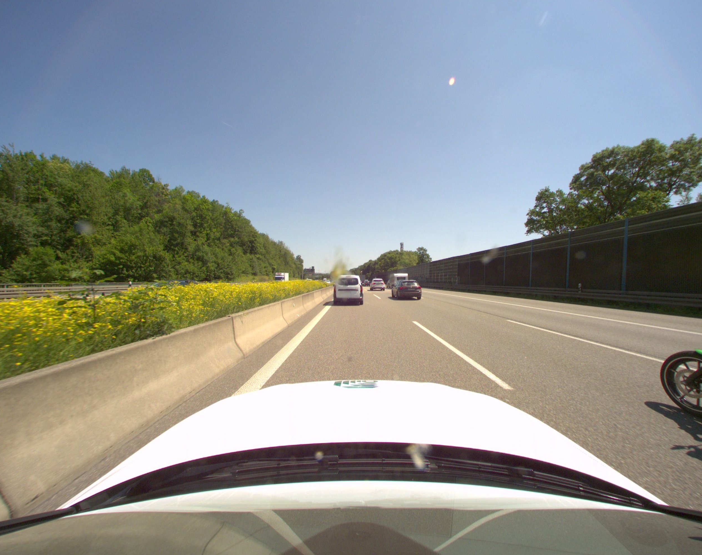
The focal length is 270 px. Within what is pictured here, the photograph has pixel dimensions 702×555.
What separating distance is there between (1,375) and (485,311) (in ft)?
44.3

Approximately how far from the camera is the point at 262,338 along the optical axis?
21.1ft

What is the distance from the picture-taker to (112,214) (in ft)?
149

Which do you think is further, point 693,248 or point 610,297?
point 610,297

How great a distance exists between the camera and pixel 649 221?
46.8ft

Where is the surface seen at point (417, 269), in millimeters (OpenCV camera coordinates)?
(15408, -1712, 62545)

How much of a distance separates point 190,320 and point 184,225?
6076 cm

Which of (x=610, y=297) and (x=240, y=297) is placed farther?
(x=610, y=297)

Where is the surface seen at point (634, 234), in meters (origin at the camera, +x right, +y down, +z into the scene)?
(15.70, -2.34, 14.95)

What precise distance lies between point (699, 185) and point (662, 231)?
40665 mm

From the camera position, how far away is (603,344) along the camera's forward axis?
19.9 feet

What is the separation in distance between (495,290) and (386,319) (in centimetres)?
2163

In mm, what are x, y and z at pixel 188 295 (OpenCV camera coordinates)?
(-3242, 351, 5394)

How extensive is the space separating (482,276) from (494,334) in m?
27.3

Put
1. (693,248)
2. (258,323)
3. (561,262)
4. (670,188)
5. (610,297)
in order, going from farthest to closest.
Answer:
(670,188) → (561,262) → (610,297) → (693,248) → (258,323)

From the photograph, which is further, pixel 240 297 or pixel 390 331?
pixel 390 331

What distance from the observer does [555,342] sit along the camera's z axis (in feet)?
21.0

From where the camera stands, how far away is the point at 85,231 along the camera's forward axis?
3842 cm

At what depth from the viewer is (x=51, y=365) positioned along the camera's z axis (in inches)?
103

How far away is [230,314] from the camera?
5.43m

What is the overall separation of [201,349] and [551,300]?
70.8ft

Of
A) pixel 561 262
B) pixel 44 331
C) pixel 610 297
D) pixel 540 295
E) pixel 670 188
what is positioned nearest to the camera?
pixel 44 331

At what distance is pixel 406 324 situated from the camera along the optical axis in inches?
360
